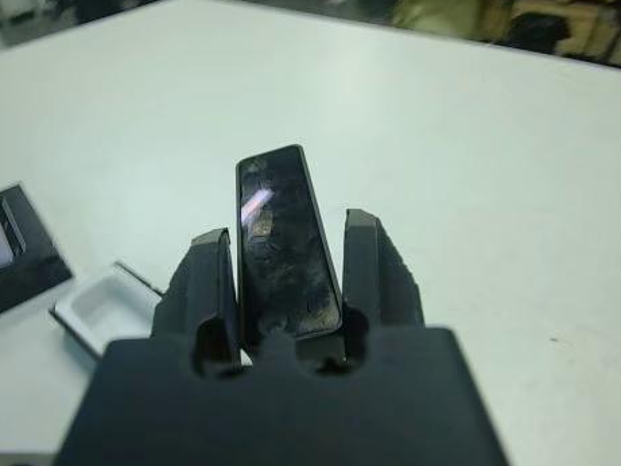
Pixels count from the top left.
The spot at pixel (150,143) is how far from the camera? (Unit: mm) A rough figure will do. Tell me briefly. The camera is 404 mm from the spot at pixel (150,143).
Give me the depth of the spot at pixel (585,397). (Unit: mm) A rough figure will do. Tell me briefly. Depth: 202 mm.
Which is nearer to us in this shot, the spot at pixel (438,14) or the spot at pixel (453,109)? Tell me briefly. The spot at pixel (453,109).
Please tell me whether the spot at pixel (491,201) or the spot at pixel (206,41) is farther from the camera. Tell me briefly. It would be the spot at pixel (206,41).
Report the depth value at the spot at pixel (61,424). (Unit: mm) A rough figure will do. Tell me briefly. 196 mm.
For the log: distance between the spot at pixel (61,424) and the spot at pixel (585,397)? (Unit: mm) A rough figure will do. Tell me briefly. approx 265 mm
